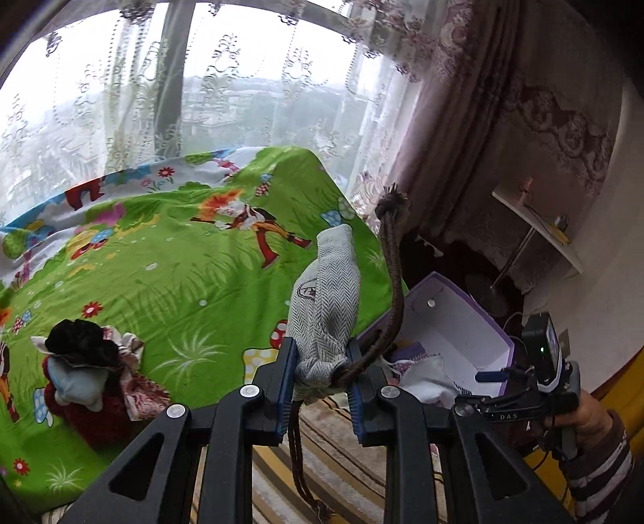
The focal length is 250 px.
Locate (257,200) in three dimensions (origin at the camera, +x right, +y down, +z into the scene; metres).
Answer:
(-0.129, -0.168, 0.507)

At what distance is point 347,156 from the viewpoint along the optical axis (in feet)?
3.385

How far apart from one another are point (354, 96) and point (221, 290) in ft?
2.789

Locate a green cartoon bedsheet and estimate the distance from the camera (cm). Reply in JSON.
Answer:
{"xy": [169, 265], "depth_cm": 35.1}

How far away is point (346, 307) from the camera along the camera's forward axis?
11.1 cm

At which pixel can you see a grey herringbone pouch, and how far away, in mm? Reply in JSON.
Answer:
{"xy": [324, 306], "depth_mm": 109}

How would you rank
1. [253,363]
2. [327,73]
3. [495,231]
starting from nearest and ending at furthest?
[253,363] < [327,73] < [495,231]

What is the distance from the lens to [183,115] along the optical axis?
483 mm

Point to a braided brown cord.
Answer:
(398, 292)

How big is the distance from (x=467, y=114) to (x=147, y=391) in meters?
1.840

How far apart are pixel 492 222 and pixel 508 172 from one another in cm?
40.5

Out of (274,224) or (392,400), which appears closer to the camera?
(392,400)

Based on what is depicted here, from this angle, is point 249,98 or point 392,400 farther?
point 249,98

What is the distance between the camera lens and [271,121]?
664 mm

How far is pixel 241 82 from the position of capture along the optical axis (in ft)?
1.671

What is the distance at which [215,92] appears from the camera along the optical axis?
1.602ft

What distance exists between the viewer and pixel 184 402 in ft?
0.720

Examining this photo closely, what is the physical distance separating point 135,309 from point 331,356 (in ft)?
1.048

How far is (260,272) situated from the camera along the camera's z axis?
1.253 feet

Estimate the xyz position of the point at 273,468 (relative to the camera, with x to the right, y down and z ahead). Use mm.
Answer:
(-36, 151, 154)
